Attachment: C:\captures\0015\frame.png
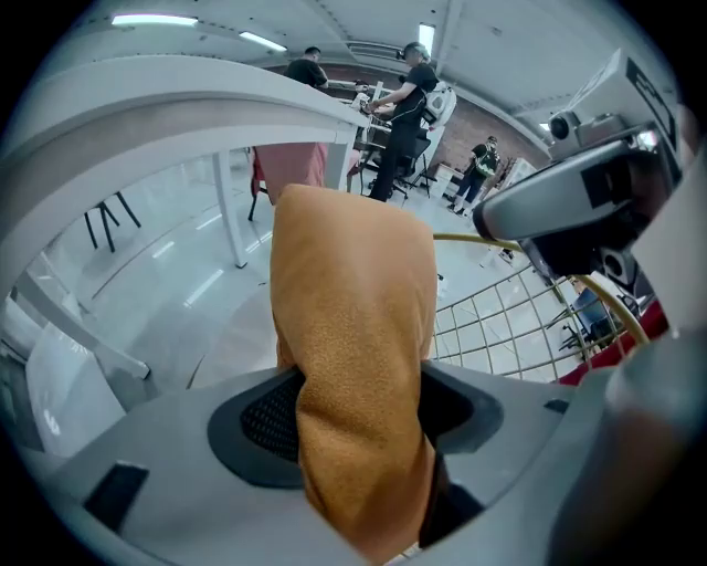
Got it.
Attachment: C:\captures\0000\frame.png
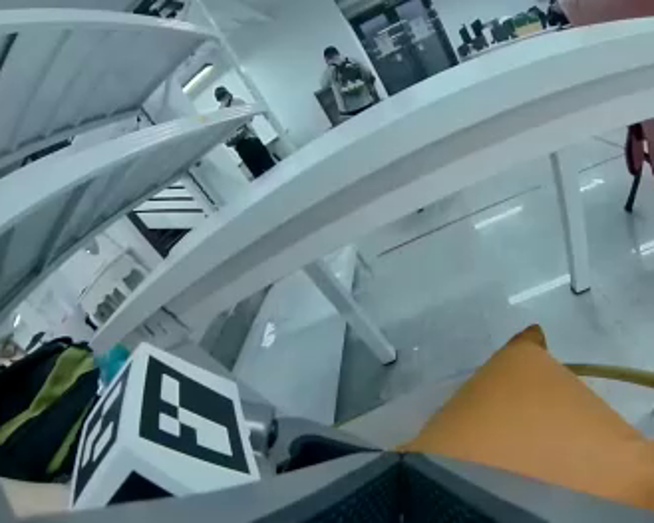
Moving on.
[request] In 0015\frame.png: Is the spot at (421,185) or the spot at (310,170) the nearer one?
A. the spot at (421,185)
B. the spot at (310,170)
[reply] B. the spot at (310,170)
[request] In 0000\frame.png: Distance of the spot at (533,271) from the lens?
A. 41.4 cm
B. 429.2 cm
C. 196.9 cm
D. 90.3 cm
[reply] D. 90.3 cm
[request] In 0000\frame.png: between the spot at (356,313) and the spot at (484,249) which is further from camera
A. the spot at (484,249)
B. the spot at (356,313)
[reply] A. the spot at (484,249)
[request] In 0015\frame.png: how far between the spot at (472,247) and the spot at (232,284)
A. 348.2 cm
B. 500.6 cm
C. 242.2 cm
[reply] C. 242.2 cm
